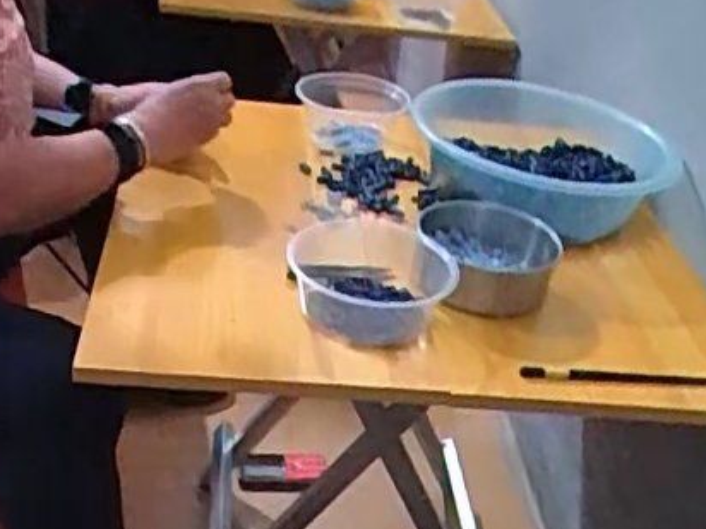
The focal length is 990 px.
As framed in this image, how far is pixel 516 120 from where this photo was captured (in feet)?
4.179

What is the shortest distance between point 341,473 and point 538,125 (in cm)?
50.2

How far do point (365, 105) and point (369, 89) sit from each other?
1.68 inches

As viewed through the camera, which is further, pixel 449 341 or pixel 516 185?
pixel 516 185

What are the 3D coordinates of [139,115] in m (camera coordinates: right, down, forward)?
(-0.228, -0.160, 1.049)

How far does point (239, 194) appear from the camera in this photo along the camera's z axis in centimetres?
111.4

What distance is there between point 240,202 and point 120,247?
0.145 metres

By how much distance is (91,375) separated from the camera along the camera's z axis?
0.817 m

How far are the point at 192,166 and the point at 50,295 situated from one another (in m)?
0.353

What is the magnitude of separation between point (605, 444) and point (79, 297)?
739mm

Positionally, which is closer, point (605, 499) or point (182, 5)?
point (605, 499)

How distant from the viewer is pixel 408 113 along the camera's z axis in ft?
4.115

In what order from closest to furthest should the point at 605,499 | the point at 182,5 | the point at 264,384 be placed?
the point at 264,384 → the point at 605,499 → the point at 182,5

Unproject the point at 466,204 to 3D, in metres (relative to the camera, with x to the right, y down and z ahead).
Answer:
(0.115, -0.061, 1.019)

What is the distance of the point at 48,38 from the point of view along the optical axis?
7.094 feet

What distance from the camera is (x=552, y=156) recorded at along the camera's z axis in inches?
46.98

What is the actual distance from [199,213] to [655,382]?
20.04 inches

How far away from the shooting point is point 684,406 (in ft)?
2.697

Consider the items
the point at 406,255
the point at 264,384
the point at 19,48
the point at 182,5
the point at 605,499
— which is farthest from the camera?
the point at 182,5

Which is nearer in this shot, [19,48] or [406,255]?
[406,255]

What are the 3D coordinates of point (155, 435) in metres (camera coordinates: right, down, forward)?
(-0.301, 0.261, 1.493)

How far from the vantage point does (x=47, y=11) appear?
2108 mm

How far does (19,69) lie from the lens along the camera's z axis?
44.32 inches
